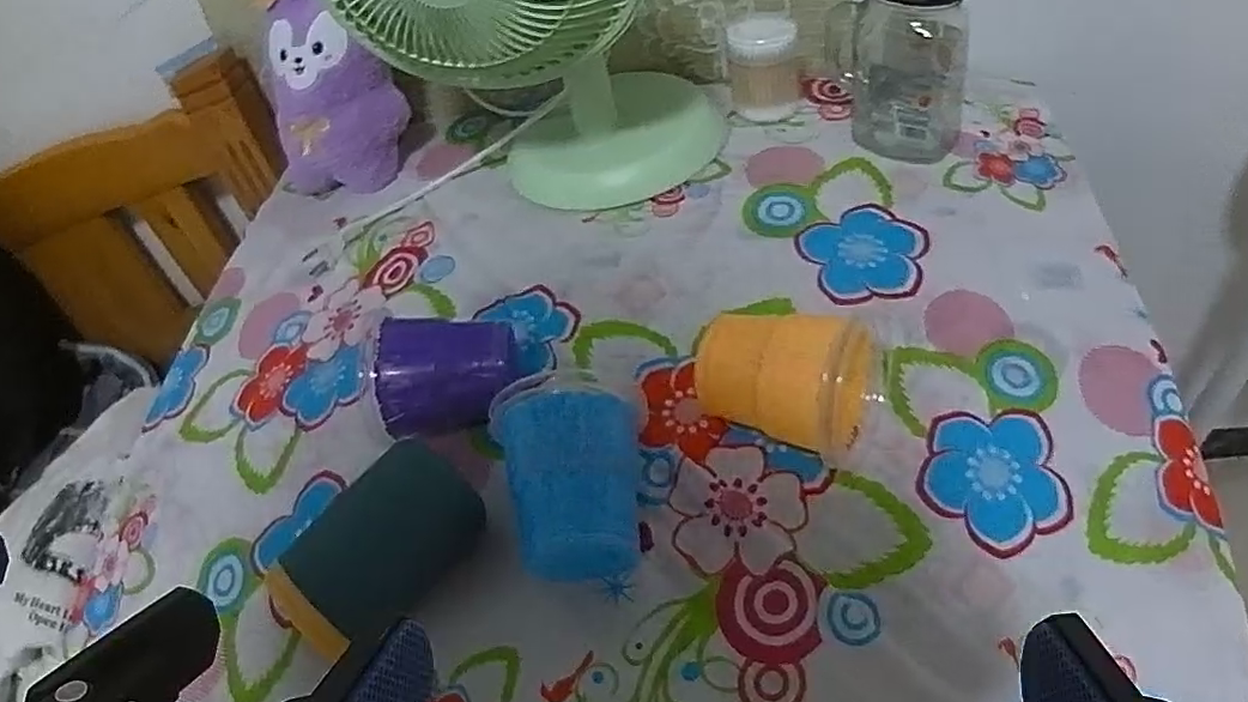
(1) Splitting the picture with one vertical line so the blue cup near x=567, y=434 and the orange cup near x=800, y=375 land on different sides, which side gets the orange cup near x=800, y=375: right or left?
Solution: right
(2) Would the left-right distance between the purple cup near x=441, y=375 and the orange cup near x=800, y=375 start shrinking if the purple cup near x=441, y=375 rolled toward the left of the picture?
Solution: no
